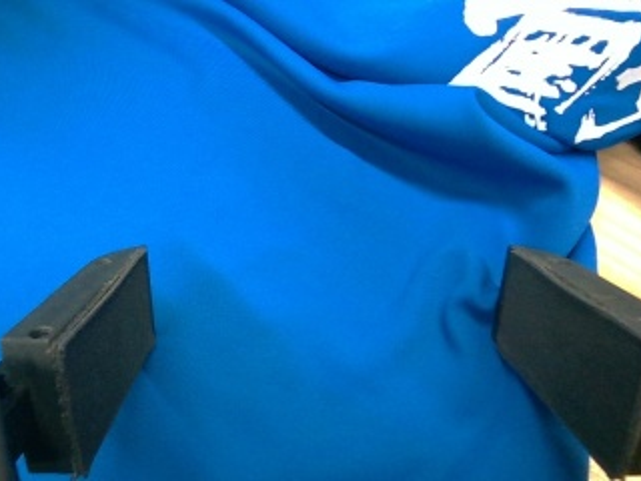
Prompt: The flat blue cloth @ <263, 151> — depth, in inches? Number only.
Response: 5.0

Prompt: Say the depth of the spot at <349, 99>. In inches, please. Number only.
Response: 4.8

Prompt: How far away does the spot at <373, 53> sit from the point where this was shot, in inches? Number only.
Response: 4.9

